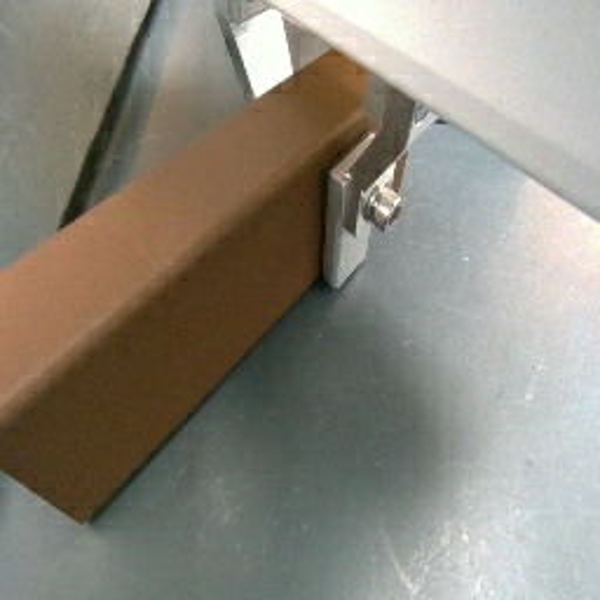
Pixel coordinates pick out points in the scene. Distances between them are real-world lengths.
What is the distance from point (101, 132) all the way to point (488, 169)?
0.190 meters

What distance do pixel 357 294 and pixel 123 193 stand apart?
8.6 centimetres

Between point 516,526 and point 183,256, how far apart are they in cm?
11.2

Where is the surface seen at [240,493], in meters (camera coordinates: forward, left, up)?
(0.108, 0.016, -0.043)

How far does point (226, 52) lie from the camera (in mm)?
212

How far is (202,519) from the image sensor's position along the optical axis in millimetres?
105

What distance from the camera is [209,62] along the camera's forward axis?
0.207m

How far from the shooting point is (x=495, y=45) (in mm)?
62

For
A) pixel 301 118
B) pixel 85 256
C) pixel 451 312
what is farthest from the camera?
pixel 451 312

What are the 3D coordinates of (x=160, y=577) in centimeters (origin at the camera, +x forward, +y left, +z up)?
(9.8, 3.6, -5.6)

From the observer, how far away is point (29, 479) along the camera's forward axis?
0.274ft

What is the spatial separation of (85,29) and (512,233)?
208 millimetres

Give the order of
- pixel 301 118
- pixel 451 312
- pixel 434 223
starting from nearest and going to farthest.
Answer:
pixel 301 118, pixel 451 312, pixel 434 223

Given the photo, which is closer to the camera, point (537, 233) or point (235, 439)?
point (235, 439)

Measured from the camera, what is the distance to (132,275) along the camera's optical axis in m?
0.086

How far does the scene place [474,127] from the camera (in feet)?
0.224

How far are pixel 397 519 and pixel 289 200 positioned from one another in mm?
78

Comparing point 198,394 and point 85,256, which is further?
point 198,394

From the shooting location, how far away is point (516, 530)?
0.108m

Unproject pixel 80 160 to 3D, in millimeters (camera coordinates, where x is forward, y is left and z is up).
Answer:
(149, 87, 43)

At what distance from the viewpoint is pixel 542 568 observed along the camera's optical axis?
0.341 ft

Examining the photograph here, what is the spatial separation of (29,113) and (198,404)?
0.352ft

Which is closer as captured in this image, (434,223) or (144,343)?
(144,343)
